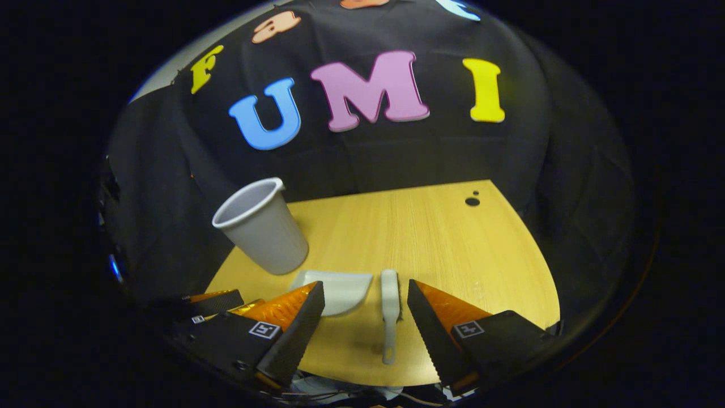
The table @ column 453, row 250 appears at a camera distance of 41.9 cm.
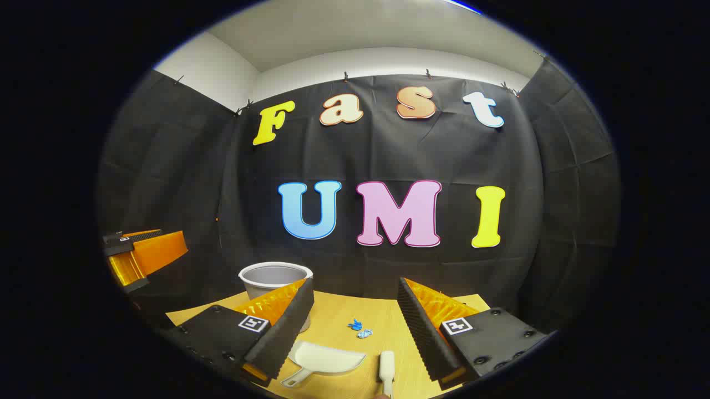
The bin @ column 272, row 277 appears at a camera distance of 53.0 cm.
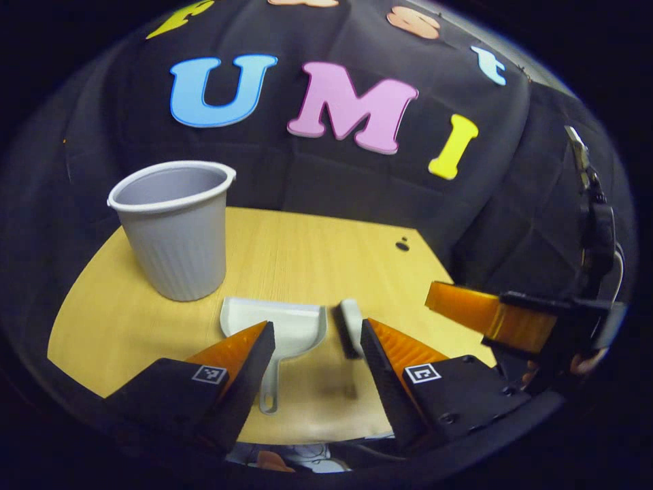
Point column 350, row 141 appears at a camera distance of 42.1 cm.
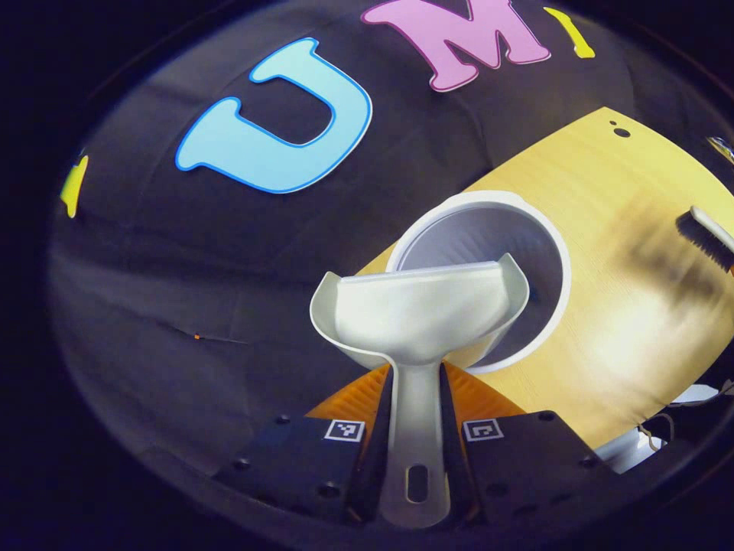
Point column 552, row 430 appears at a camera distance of 4.8 cm.
